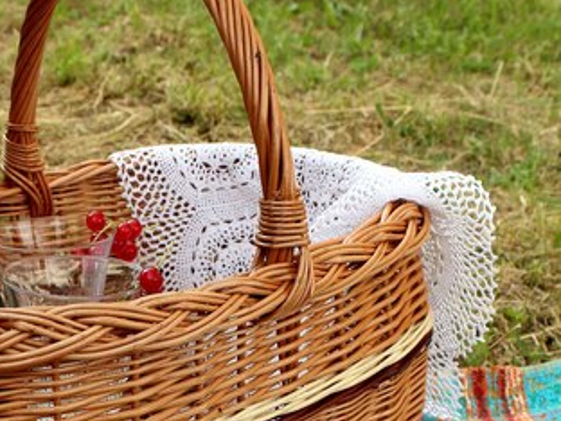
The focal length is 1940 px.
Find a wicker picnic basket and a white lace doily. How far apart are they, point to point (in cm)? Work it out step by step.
Wicker picnic basket: pixel (114, 384), depth ≈ 113.5 cm
White lace doily: pixel (335, 204), depth ≈ 137.6 cm
Gap in the image plane ≈ 20.0 cm
Depth gap = 137.6 − 113.5 = 24.1 cm
Distance = √(gap in the image plane² + depth gap²) = √(20.0² + 24.1²) = 31.3 cm
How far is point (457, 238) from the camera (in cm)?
137.6
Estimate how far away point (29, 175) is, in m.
1.409
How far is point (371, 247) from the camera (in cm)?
125.8
